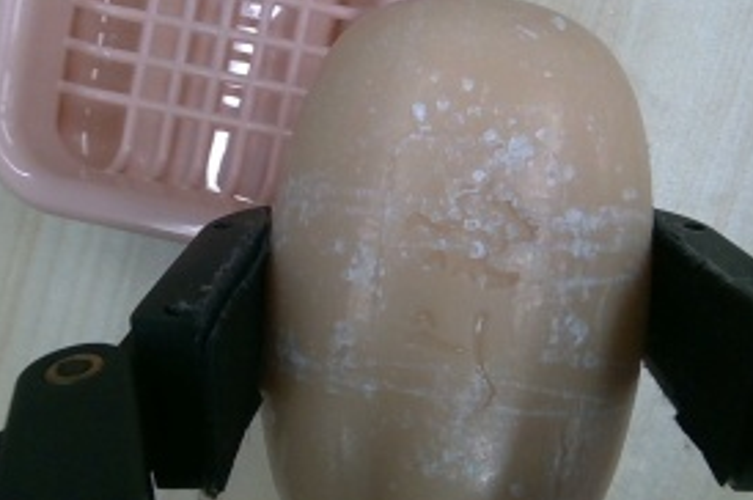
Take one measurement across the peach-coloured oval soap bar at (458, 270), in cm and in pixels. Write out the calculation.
True size ≈ 5.2 cm
Edges: (274, 261), (647, 281)
Apparent size = √((647 − 274)² + (281 − 261)²) = 374 px
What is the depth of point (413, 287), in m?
0.075
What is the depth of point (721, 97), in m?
0.147
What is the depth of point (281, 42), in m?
0.138
